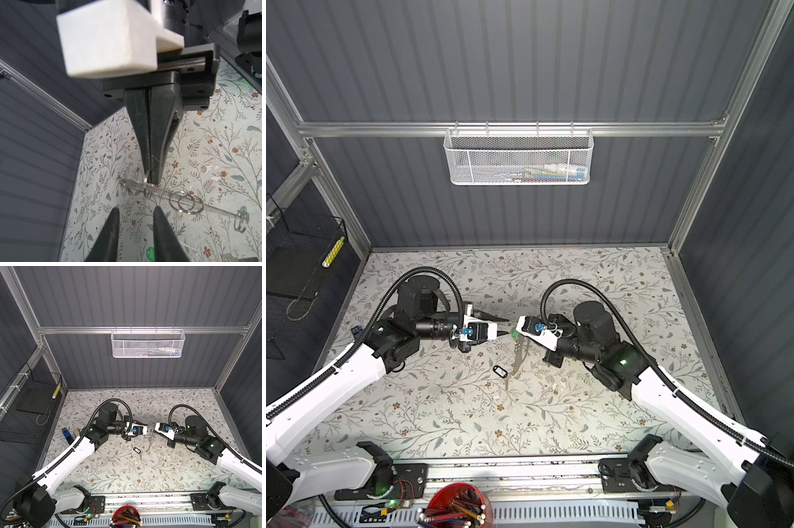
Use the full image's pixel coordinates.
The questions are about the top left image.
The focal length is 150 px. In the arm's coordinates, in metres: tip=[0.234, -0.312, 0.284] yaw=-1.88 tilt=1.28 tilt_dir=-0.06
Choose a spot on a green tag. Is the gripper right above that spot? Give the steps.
Green tag: at (149, 251)
Spot straight below the gripper: (232, 248)
Gap right in the picture ≈ -0.168 m
Gap up in the picture ≈ 0.004 m
Picture right, in the arm's axes = (cos(yaw), sin(yaw)) = (cos(-1.88), sin(-1.88)) = (-0.304, -0.953)
Picture up, in the arm's axes = (-sin(yaw), cos(yaw)) = (0.953, -0.304)
Move = gap right · picture right + gap up · picture up = -0.168 · (-0.304, -0.953) + 0.004 · (0.953, -0.304) = (0.055, 0.159) m
Target = tip + move = (0.234, -0.312) + (0.055, 0.159) = (0.289, -0.153) m
Length of the move = √(0.055² + 0.159²) = 0.168 m
Lined up (within 0.02 m)? 0.168 ≥ 0.02, so no
